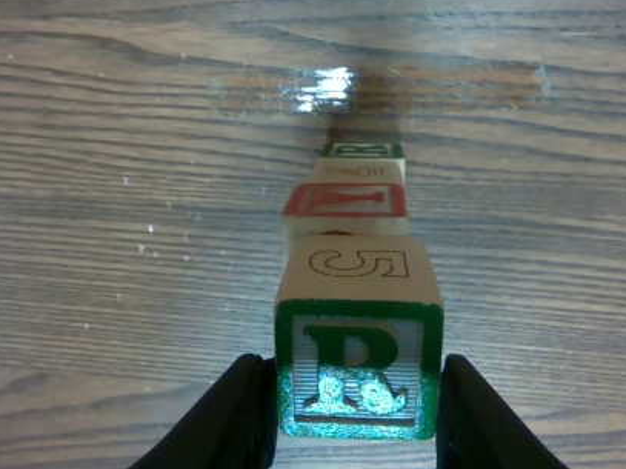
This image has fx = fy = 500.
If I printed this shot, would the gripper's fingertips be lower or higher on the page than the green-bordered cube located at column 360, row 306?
Lower.
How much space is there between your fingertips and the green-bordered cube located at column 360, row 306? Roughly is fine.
Approx. 0.02 m.
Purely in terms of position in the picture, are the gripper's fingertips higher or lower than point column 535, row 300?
Lower.
